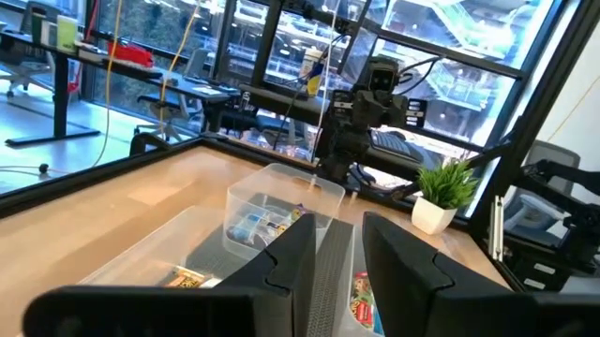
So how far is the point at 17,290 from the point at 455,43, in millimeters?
approx 4123mm
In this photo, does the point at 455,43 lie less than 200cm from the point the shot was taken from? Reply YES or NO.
NO
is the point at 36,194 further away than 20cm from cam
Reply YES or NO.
YES
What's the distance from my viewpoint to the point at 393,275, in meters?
About 0.073m from the camera.
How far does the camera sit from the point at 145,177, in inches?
Depth: 21.2in.
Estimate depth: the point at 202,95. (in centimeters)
About 203.2cm from the camera.
